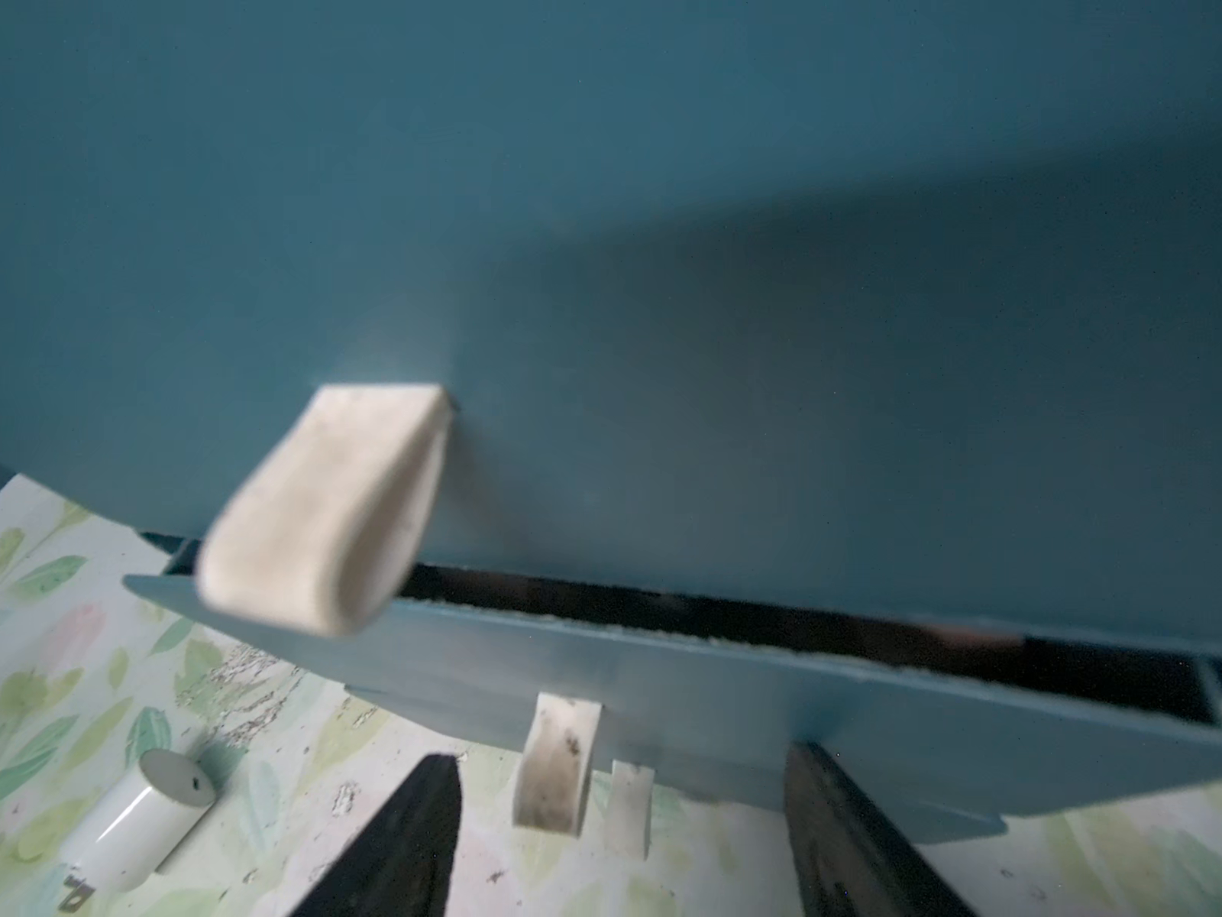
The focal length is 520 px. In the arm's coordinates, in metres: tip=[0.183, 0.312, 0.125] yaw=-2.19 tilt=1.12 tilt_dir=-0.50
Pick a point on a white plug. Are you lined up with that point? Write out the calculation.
White plug: at (137, 817)
Going straight down, the gripper lands at: (610, 767)
Offset right in the picture ≈ -0.210 m
Offset up in the picture ≈ 0.002 m
Picture right, in the arm's axes = (cos(yaw), sin(yaw)) = (cos(-2.19), sin(-2.19)) = (-0.580, -0.814)
Picture up, in the arm's axes = (-sin(yaw), cos(yaw)) = (0.814, -0.580)
Move = offset right * picture right + offset up * picture up = -0.210 * (-0.580, -0.814) + 0.002 * (0.814, -0.580) = (0.123, 0.170) m
Target = tip + move = (0.183, 0.312) + (0.123, 0.170) = (0.306, 0.482) m
Distance to move = sqrt(0.123^2 + 0.170^2) = 0.210 m
Lined up (within 0.02 m)? 0.210 >= 0.02, so no
